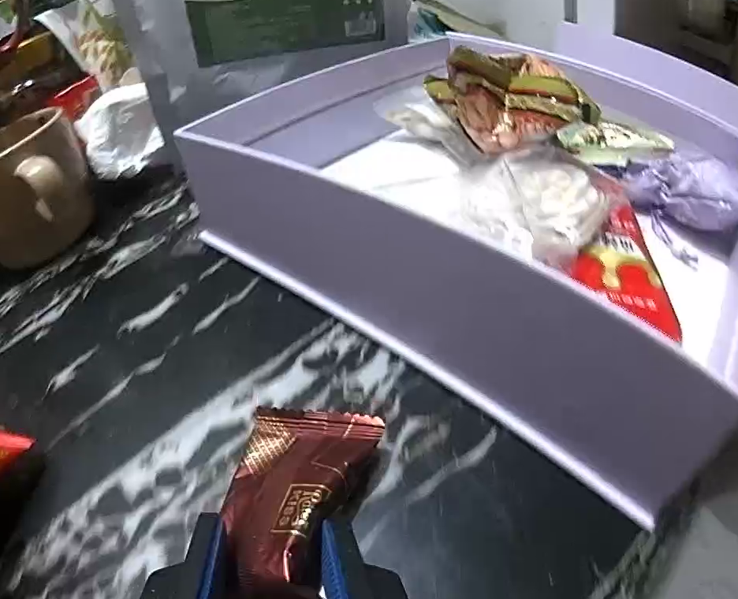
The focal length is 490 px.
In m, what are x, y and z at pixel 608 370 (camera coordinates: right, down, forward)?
(0.059, 0.014, 0.108)

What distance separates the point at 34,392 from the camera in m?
0.165

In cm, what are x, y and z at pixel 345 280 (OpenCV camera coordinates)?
(-0.8, -0.7, 16.9)

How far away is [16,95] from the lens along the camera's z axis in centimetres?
25.7

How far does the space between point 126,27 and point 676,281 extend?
0.308m

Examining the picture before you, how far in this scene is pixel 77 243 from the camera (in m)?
0.248

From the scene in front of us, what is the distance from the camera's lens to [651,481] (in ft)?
0.364

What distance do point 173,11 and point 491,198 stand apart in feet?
0.649

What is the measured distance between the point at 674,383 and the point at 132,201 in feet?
0.962

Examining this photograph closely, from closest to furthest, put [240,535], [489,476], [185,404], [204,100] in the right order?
[240,535], [489,476], [185,404], [204,100]

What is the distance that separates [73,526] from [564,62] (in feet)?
1.129

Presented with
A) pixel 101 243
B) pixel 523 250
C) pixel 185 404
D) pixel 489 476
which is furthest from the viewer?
pixel 101 243

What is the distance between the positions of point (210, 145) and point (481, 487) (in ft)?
0.498

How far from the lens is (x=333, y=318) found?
185mm

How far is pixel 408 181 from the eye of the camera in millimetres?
251

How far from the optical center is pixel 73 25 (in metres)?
0.294

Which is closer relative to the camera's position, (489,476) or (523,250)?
(489,476)

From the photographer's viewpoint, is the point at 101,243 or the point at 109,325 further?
the point at 101,243

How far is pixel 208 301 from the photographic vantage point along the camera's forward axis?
0.646 ft

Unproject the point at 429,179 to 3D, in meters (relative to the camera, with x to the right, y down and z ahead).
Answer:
(0.033, -0.064, 0.252)

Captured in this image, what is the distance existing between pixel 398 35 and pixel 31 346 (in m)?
0.302

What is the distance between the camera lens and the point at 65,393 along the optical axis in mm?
163

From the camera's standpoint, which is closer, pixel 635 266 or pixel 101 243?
pixel 635 266
